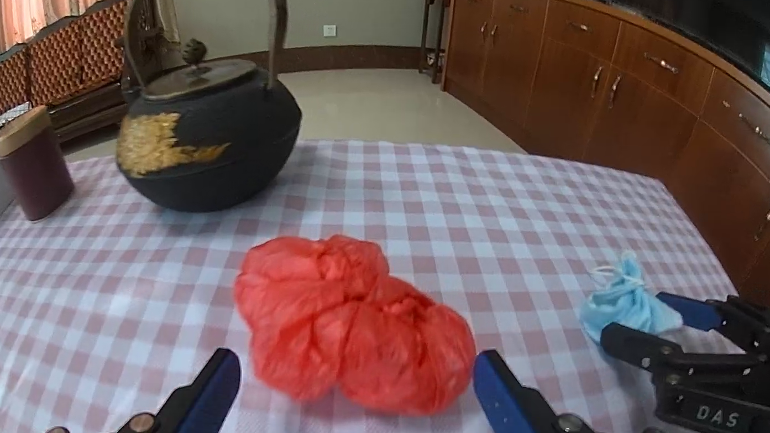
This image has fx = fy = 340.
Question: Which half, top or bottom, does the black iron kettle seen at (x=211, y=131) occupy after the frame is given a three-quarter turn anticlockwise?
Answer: top

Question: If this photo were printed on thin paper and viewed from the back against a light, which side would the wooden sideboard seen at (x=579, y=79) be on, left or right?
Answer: left

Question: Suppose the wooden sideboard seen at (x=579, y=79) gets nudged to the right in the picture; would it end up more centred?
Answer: no

